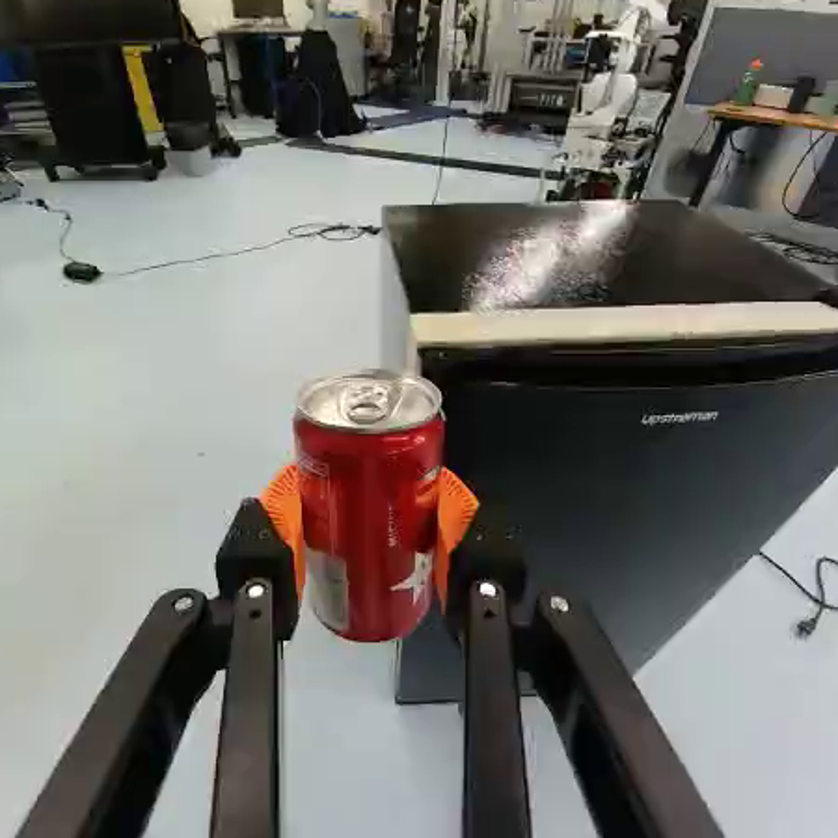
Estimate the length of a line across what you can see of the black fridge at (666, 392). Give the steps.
Real size ≈ 57.9 cm
Endpoints: (464, 204), (794, 511)
Apparent size = √((794 - 464)² + (511 - 204)²) = 451 px
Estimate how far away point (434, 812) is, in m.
0.711
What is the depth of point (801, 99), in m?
2.288
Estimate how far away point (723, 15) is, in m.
2.460
